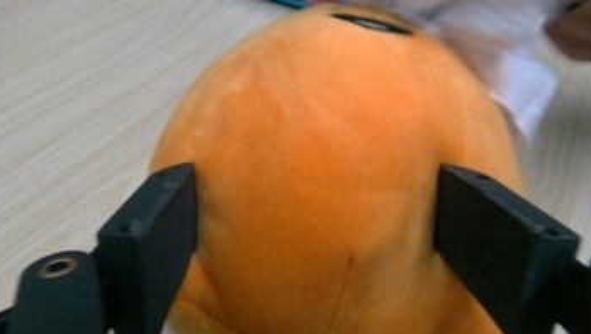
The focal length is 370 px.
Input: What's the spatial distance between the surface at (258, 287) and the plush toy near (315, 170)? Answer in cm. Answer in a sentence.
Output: A straight line from the surface at (258, 287) to the plush toy near (315, 170) would be 3.1 cm long.
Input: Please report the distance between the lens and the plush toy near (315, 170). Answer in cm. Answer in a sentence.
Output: Relative to the camera, the plush toy near (315, 170) sits at a depth of 8.7 cm.
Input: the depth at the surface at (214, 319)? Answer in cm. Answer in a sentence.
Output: Relative to the camera, the surface at (214, 319) sits at a depth of 9.2 cm.
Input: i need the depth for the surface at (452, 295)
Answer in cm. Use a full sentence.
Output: The distance between the camera and the surface at (452, 295) comes out to 9.1 cm.
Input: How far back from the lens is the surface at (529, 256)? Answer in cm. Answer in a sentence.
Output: Looking through the camera, the surface at (529, 256) is about 6.7 cm away.
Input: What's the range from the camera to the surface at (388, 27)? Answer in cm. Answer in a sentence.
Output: The camera sees the surface at (388, 27) at a depth of 11.1 cm.
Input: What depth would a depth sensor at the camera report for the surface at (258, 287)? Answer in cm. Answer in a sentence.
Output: The camera sees the surface at (258, 287) at a depth of 8.8 cm.
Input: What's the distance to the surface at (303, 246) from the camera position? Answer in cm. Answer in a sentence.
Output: From the lens, the surface at (303, 246) is about 8.6 cm away.
